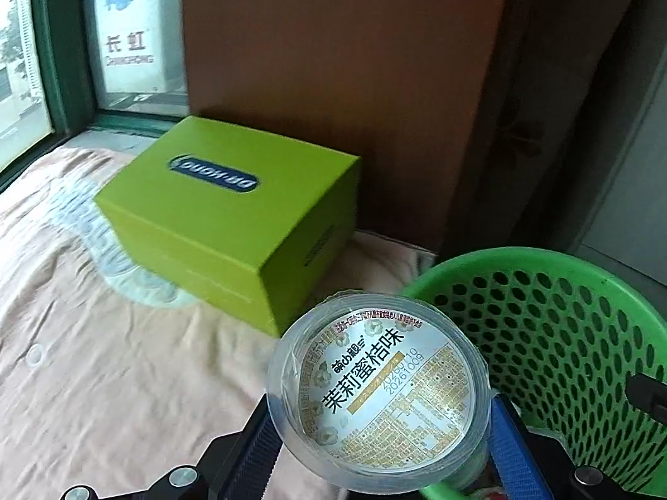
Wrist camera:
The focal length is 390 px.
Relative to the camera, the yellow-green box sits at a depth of 26 cm.
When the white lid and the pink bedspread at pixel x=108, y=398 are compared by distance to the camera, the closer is the white lid.
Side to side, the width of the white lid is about 7 cm.
